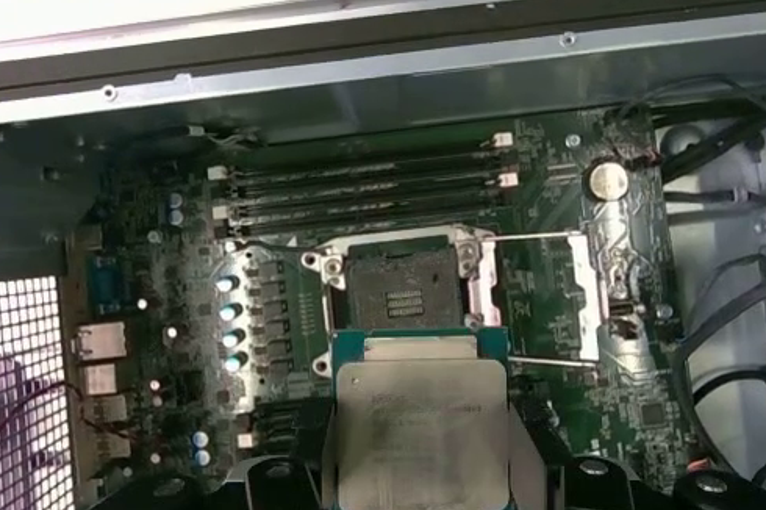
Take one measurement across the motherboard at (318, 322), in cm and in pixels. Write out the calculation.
Actual size ≈ 30.2 cm
Edge pixels: (77, 340), (674, 296)
Size in pixels = √((674 - 77)² + (340 - 296)²) = 599 px
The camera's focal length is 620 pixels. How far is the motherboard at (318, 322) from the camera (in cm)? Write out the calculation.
Depth = focal length · actual size / size in pixels = 620 · 30.2 / 599 = 31.3 cm
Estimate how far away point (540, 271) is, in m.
0.326
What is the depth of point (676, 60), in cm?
24.7
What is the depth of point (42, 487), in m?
0.264
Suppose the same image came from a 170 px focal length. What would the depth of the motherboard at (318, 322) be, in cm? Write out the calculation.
Depth = focal length · actual size / size in pixels = 170 · 30.2 / 599 = 8.6 cm
